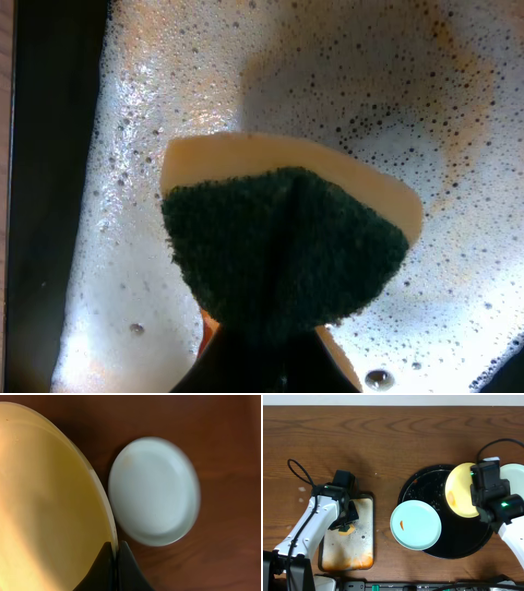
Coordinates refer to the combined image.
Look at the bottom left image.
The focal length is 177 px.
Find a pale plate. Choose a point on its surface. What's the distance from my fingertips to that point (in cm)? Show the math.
Where the fingertips would meet: pixel (112, 557), depth: about 9.5 cm
Pale plate: pixel (154, 490), depth: about 32.6 cm
Ahead = object depth - fingertip depth = 32.6 - 9.5 = 23.1 cm
Right of the fingertips: about 7.7 cm
Down from the fingertips: about -3.8 cm
Total distance = sqrt(ahead^2 + right^2 + down^2) = sqrt(23.1^2 + 7.7^2 + (-3.8)^2) = 24.6 cm
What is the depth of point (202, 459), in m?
0.397
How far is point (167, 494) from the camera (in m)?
0.337
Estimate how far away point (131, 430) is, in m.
0.332
